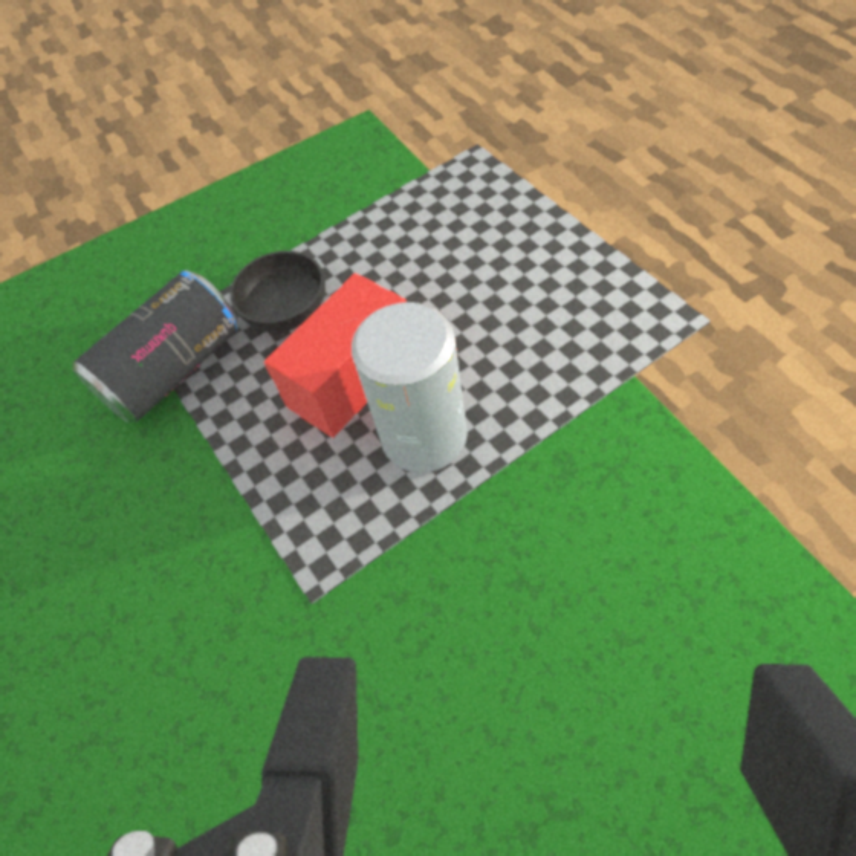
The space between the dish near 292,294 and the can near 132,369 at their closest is 0.5 cm.
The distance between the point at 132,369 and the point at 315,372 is 15.0 cm.
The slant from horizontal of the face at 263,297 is 0 degrees.
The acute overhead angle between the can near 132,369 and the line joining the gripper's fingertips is 52 degrees.
